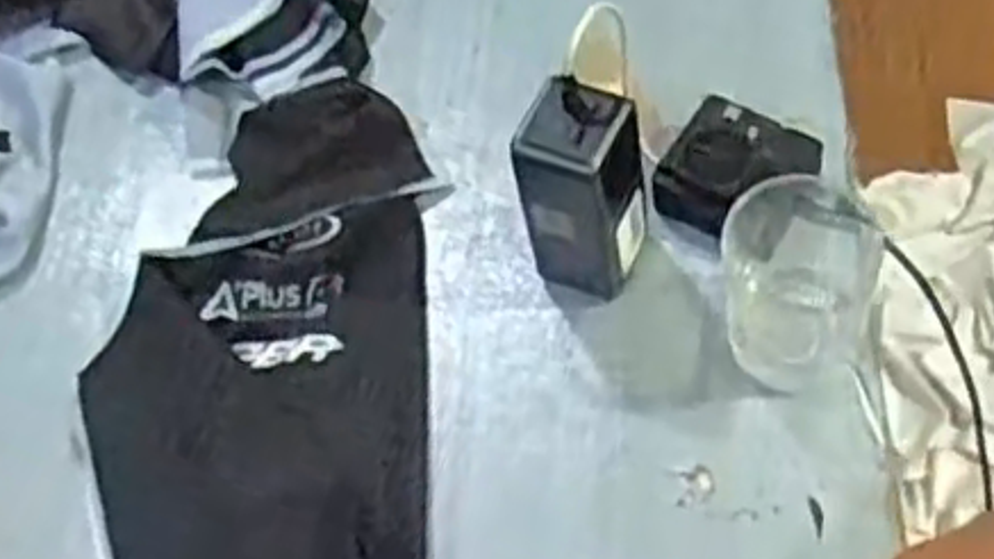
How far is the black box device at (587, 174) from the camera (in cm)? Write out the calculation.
Opposite edges: (569, 74), (596, 300)
Real size ≈ 12.2 cm
Size in the image = √((596 - 569)² + (300 - 74)²) = 228 px
Focal length ≈ 1330 px
Distance = focal length · real size / size in the image = 1330 · 12.2 / 228 = 71.2 cm
